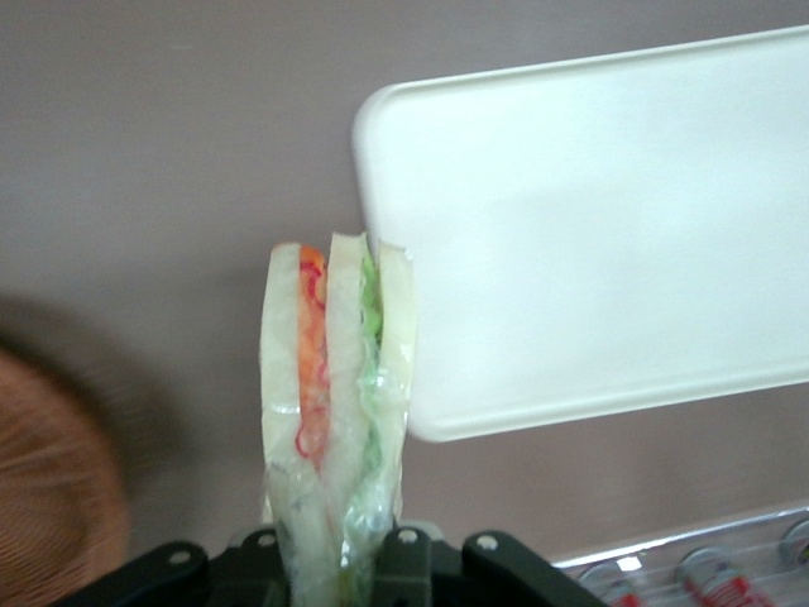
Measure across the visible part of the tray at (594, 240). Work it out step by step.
Actual span ~ 27.6 cm
Edge pixels: (576, 60), (627, 411)
Span in pixels = sqrt((627 - 576)**2 + (411 - 60)**2) = 355 px
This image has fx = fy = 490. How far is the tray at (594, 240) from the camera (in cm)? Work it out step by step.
Depth = focal length * actual span / span in pixels = 490 * 27.6 / 355 = 38.1 cm
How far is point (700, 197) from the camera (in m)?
0.36
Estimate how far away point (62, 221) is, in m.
0.34
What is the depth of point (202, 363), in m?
0.38
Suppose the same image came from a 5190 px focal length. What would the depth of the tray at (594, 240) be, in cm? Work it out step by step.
Depth = focal length * actual span / span in pixels = 5190 * 27.6 / 355 = 403.5 cm
